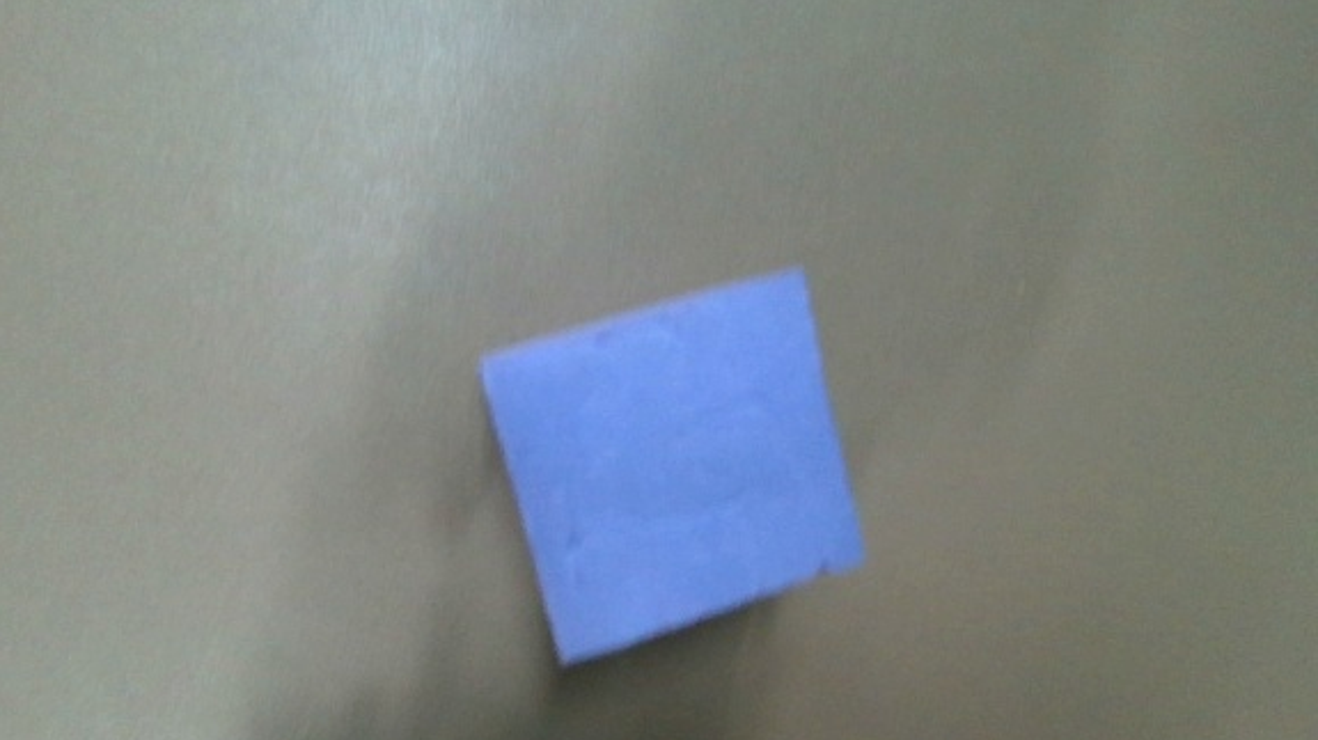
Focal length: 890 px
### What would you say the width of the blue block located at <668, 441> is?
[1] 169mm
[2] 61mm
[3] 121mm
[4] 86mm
2

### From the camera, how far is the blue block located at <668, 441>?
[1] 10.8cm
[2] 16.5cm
2

